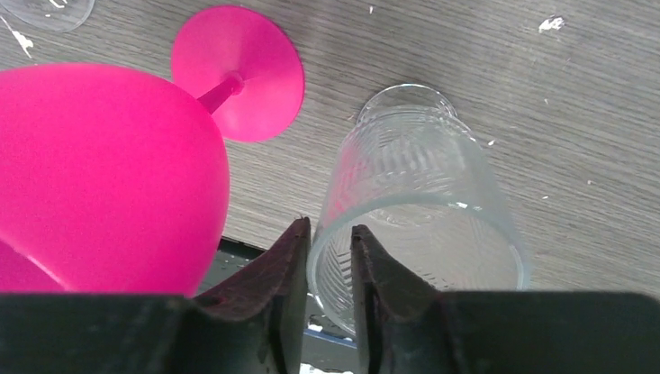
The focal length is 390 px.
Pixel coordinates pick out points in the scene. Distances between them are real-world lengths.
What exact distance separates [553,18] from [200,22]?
0.556 feet

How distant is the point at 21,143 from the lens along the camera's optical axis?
0.225 feet

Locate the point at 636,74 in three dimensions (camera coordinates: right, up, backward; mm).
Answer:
(146, 54, -180)

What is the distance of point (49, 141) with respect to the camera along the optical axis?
2.84 inches

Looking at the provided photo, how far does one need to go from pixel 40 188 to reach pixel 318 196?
18.7 cm

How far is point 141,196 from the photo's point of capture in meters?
0.079

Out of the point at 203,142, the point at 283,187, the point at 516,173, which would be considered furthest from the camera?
the point at 283,187

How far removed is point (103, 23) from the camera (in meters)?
0.208

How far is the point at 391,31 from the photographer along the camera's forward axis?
7.37 inches

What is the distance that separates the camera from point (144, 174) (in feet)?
0.269

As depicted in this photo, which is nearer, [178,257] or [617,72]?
[178,257]

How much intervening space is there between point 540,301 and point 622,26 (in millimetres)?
195

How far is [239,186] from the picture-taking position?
253mm

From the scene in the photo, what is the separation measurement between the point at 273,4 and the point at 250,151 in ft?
0.280

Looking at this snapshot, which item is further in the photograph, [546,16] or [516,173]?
[516,173]

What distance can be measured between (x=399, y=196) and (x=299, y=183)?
142 millimetres

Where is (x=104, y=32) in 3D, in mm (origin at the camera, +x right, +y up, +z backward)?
(-122, 83, -211)

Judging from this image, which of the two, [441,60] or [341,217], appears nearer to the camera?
[341,217]

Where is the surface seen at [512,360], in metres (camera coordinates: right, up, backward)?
(0.015, -0.014, -0.031)

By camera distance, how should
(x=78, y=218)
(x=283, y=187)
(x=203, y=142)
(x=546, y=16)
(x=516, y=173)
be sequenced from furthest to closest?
(x=283, y=187) > (x=516, y=173) > (x=546, y=16) > (x=203, y=142) > (x=78, y=218)

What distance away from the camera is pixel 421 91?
0.657 ft

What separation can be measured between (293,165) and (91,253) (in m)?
0.175

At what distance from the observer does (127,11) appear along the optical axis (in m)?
0.203
